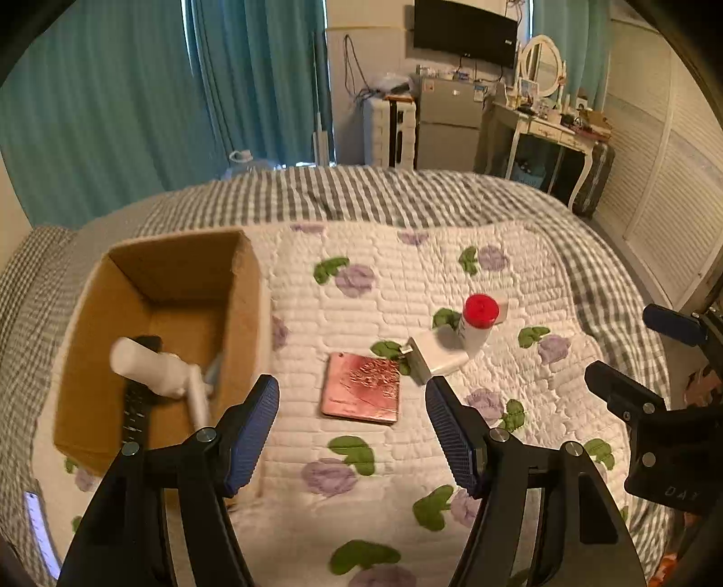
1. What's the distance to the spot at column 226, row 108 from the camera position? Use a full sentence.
In this image, the depth of the spot at column 226, row 108 is roughly 152.3 cm.
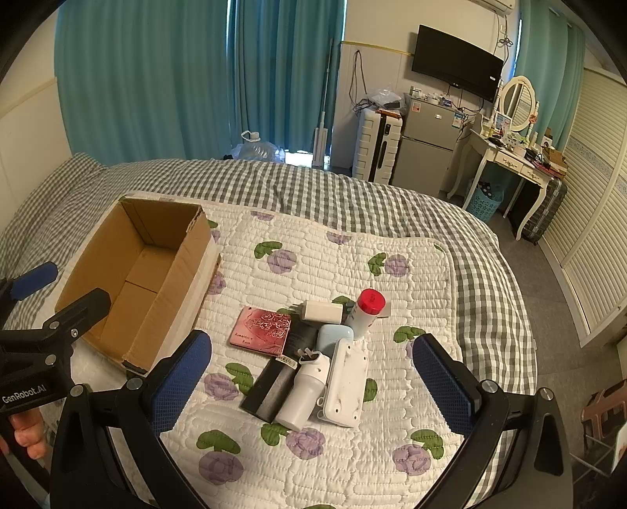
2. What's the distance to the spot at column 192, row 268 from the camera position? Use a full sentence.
In this image, the depth of the spot at column 192, row 268 is roughly 27.4 cm.
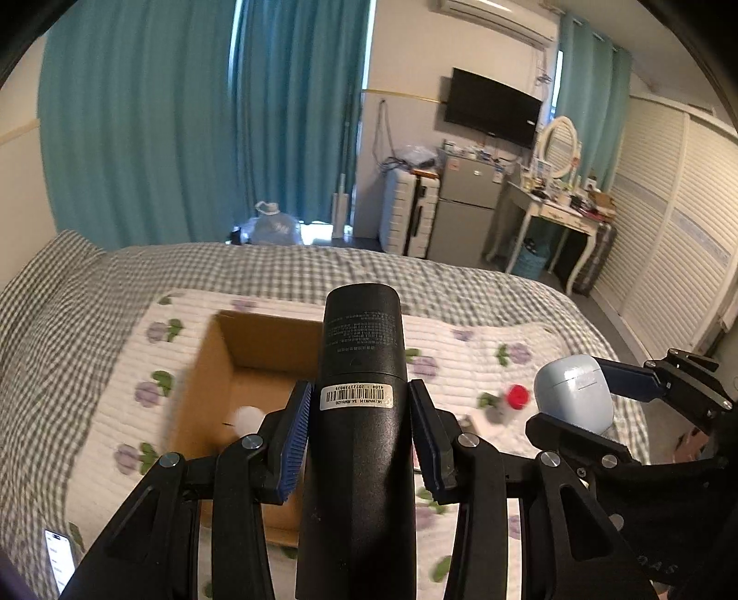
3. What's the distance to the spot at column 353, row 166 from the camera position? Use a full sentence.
In this image, the depth of the spot at column 353, row 166 is roughly 191.2 cm.
